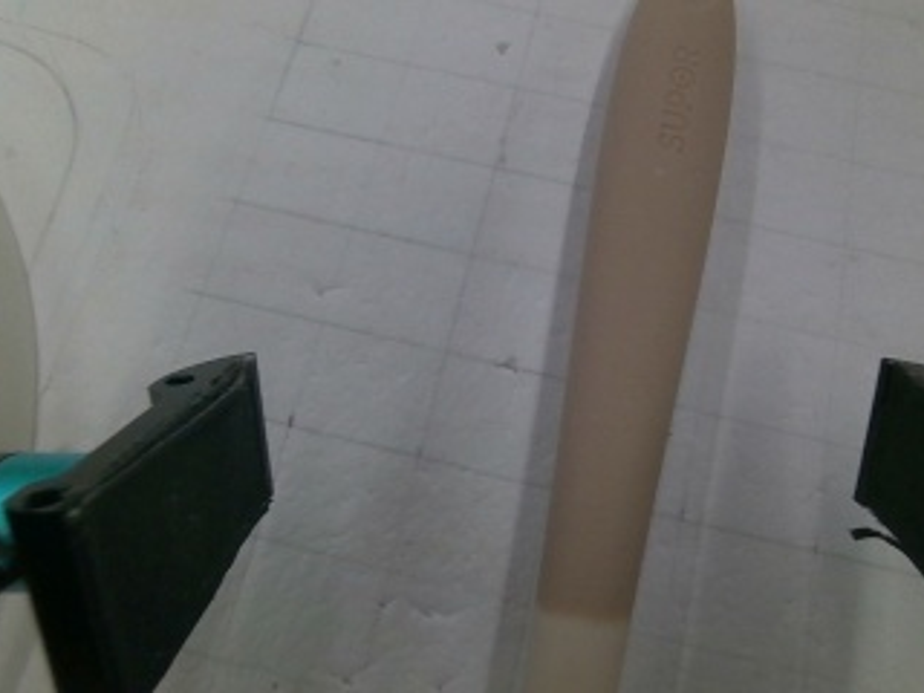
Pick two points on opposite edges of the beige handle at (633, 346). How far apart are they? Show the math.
Physical size: about 1.8 cm
Endpoints: (575, 337), (683, 355)
Size in pixels = sqrt((683 - 575)^2 + (355 - 337)^2) = 109 px
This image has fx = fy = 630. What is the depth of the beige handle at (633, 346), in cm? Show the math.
Distance = focal length * physical size / size in pixels = 630 * 1.8 / 109 = 10.4 cm
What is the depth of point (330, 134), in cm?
12.6
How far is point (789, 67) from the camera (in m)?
0.13
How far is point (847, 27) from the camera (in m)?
0.14
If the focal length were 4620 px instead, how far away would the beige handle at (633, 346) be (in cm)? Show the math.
Distance = focal length * physical size / size in pixels = 4620 * 1.8 / 109 = 76.3 cm
